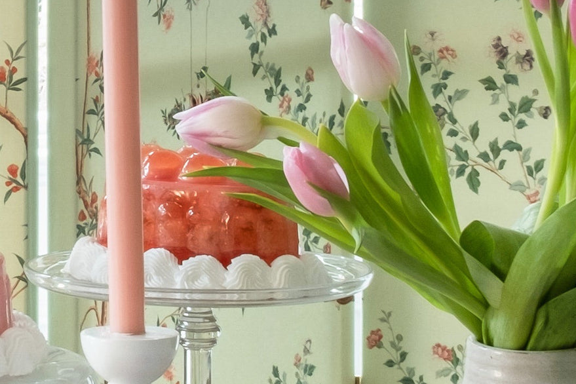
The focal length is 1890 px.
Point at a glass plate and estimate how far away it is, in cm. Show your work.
Location: (212, 299)
Endpoints: (30, 280), (366, 285)
Span in the image = sqrt((366 - 30)^2 + (285 - 280)^2) = 336 px
True span ≈ 24.5 cm
Depth = focal length * true span / span in the image = 1890 * 24.5 / 336 = 137.8 cm
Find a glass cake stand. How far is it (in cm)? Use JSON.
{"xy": [198, 340], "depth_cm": 136.0}
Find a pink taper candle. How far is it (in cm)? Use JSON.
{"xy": [122, 112], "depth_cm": 115.9}
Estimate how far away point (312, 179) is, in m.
1.198
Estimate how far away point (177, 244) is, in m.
1.418
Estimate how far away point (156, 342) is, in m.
1.178
